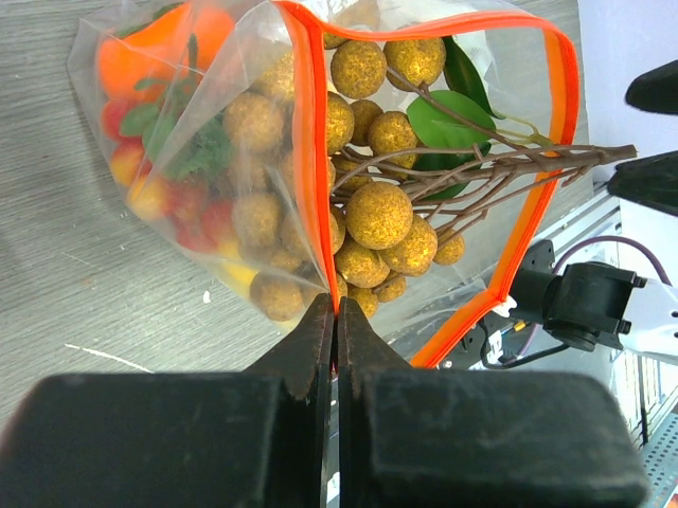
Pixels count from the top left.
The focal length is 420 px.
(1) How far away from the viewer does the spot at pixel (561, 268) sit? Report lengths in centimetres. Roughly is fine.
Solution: 60 centimetres
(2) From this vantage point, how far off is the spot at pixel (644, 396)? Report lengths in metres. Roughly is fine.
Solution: 0.85 metres
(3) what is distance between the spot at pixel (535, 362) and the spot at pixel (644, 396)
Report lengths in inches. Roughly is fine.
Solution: 18 inches
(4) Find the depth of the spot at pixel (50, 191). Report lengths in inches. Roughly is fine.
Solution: 10 inches
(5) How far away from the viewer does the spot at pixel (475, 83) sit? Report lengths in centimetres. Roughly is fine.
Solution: 17 centimetres
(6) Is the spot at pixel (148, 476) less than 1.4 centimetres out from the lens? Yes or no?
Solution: no
